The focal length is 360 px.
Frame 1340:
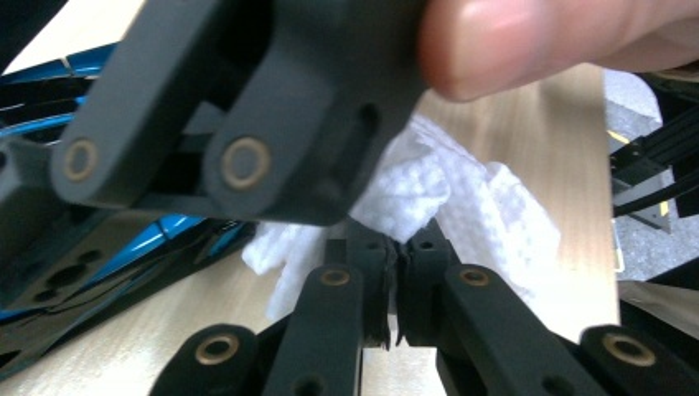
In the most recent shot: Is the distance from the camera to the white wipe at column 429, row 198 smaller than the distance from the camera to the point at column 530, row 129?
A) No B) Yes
B) Yes
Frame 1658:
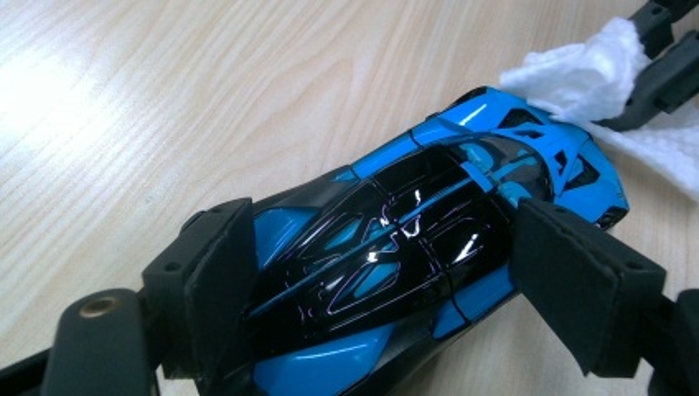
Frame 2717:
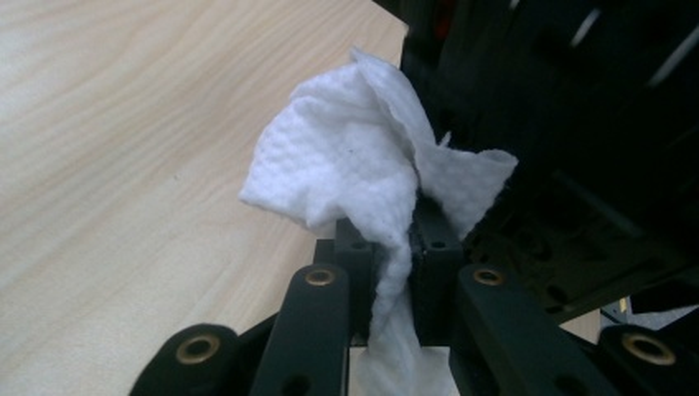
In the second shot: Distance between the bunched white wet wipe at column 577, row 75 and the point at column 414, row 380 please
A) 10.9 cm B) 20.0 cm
A) 10.9 cm
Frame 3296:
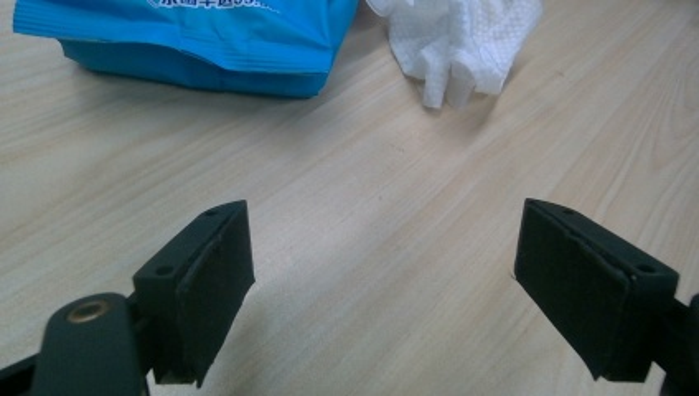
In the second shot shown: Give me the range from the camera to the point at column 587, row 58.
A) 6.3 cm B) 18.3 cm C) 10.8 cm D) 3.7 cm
C) 10.8 cm
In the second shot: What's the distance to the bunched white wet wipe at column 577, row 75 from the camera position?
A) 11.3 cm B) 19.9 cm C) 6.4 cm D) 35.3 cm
A) 11.3 cm
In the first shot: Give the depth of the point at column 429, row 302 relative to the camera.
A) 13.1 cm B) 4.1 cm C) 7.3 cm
C) 7.3 cm
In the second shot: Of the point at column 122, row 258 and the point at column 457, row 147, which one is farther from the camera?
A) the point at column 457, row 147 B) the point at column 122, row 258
B) the point at column 122, row 258
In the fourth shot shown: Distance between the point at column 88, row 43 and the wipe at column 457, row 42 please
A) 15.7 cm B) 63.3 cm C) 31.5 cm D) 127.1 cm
A) 15.7 cm
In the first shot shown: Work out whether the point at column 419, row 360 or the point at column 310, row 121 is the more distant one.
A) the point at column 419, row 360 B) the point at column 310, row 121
A) the point at column 419, row 360
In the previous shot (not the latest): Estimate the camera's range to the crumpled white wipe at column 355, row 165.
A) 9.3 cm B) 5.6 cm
A) 9.3 cm
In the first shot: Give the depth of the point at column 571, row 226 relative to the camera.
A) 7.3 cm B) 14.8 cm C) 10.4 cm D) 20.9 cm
B) 14.8 cm
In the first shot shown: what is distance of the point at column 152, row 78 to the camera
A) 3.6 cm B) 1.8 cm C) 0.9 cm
A) 3.6 cm
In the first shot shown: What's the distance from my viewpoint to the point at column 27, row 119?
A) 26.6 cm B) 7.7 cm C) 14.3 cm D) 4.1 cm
B) 7.7 cm
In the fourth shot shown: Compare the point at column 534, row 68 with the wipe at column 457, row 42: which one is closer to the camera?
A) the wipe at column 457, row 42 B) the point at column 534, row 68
A) the wipe at column 457, row 42
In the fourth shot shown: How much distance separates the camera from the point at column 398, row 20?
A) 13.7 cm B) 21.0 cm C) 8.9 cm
B) 21.0 cm
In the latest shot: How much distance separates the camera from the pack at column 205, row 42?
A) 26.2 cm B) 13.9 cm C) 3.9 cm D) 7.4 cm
B) 13.9 cm
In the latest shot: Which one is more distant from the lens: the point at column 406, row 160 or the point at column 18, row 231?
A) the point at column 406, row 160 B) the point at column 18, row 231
A) the point at column 406, row 160
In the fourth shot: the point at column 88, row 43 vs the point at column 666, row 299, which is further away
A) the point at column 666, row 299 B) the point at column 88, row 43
B) the point at column 88, row 43
